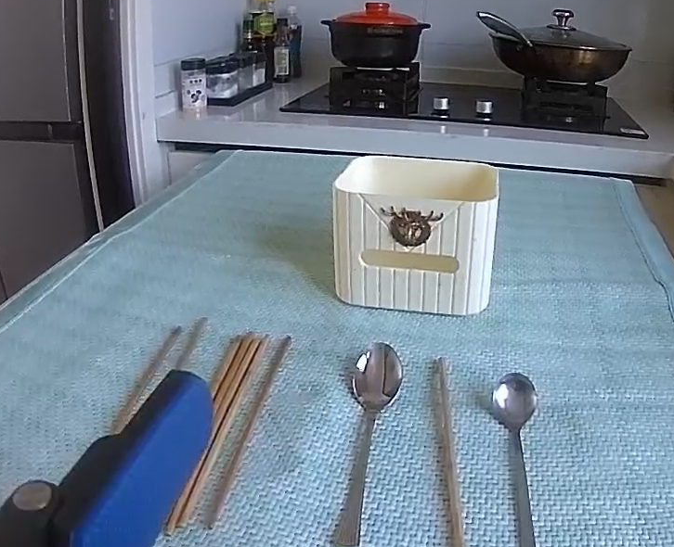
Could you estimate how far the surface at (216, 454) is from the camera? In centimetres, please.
40.3 centimetres
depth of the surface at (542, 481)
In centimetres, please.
36.6 centimetres
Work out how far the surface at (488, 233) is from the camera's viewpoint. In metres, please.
0.525 metres
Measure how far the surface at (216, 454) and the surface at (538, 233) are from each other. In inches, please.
20.6 inches
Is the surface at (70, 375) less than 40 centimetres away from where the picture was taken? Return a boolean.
false
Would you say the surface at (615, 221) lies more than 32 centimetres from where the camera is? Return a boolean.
true
